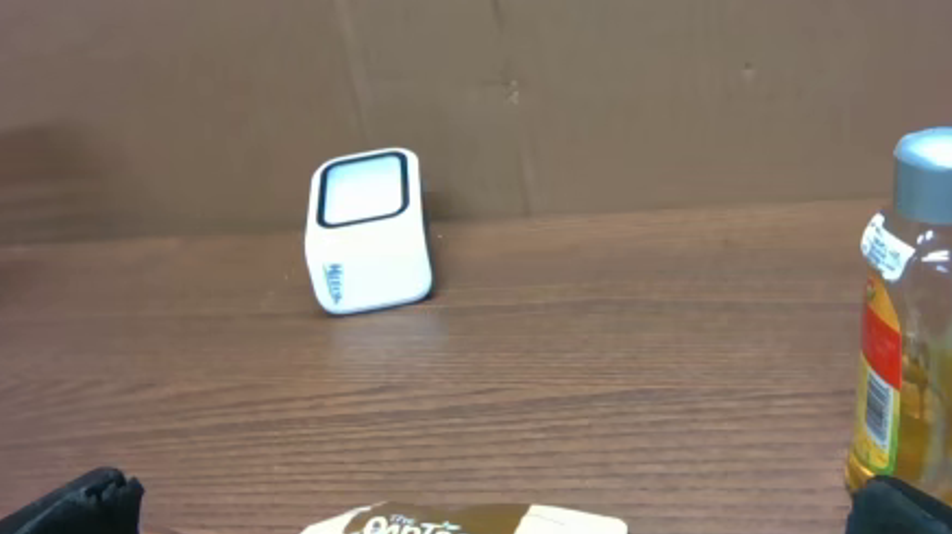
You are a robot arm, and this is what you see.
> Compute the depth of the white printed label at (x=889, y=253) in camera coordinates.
25.0 cm
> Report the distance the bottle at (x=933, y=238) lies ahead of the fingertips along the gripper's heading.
15.0 cm
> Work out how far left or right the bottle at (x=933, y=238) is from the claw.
14.3 cm to the right
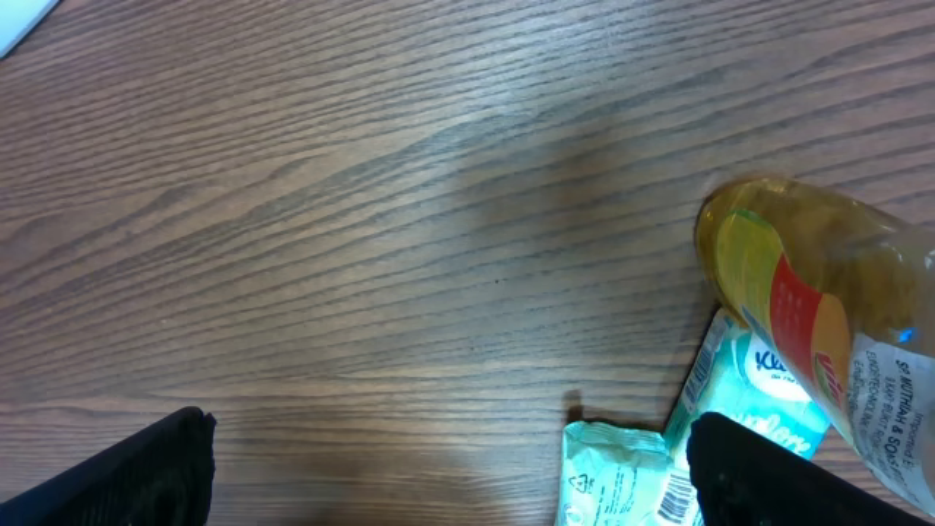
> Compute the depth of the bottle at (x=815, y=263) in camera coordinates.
11.6 cm
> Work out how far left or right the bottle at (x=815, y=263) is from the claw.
8.7 cm to the right
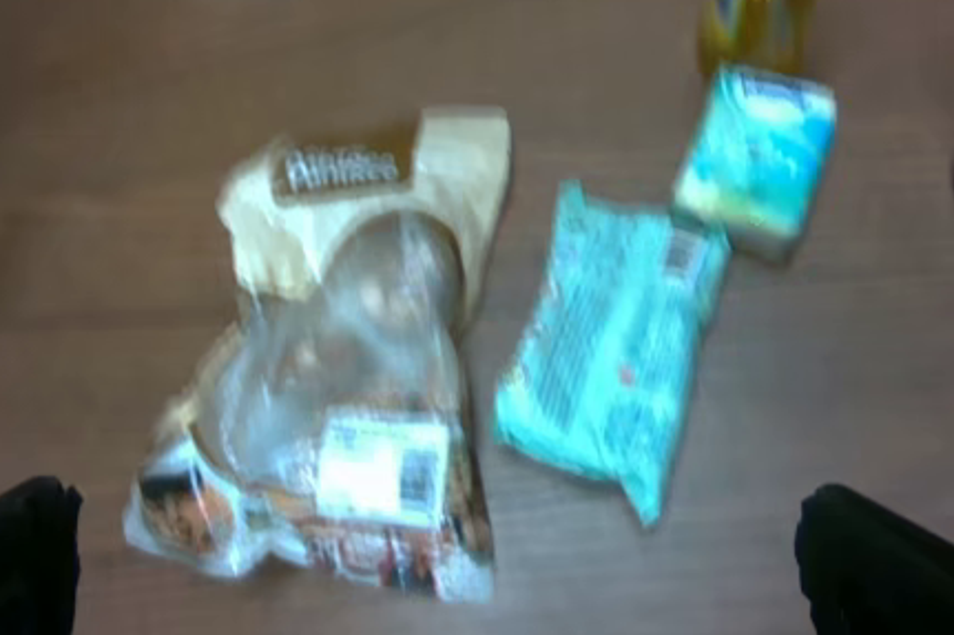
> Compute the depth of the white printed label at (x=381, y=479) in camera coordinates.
27.9 cm
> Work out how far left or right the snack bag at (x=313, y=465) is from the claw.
5.7 cm to the left
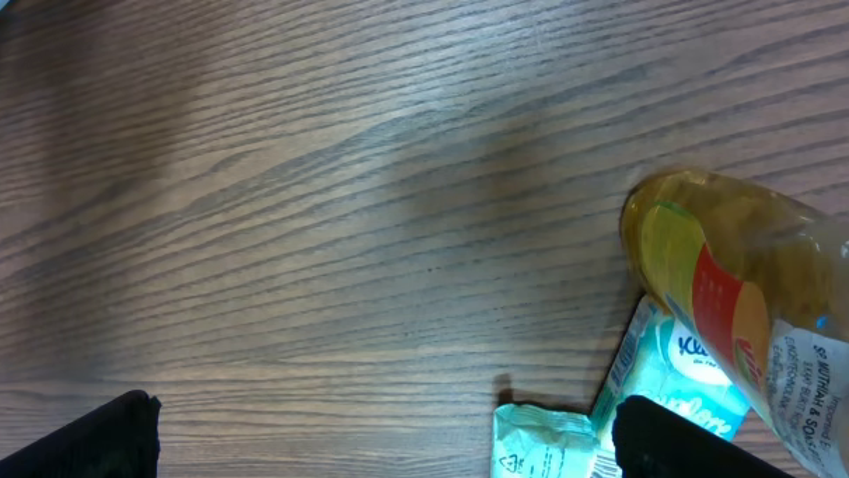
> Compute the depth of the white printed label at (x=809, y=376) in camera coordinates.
8.8 cm
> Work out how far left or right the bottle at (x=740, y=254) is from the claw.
8.8 cm to the right
